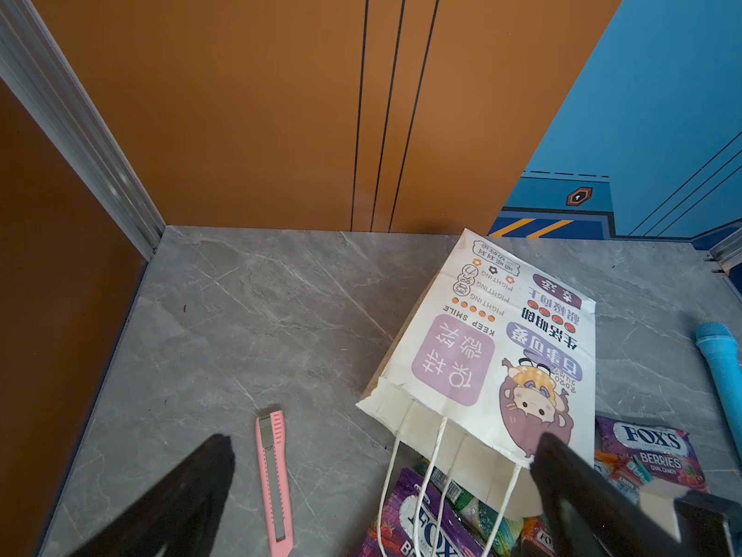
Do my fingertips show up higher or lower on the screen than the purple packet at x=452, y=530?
In the photo, the fingertips appear higher than the purple packet at x=452, y=530.
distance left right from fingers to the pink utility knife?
Approximately 14.0 cm to the left.
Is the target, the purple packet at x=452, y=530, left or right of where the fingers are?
Right, that's it.
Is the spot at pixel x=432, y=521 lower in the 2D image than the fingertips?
Yes.
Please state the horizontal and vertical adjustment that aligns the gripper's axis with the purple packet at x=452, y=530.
Shift 7.8 cm to the right and 30.5 cm down.
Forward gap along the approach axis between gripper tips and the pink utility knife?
About 21.3 cm along the axis.
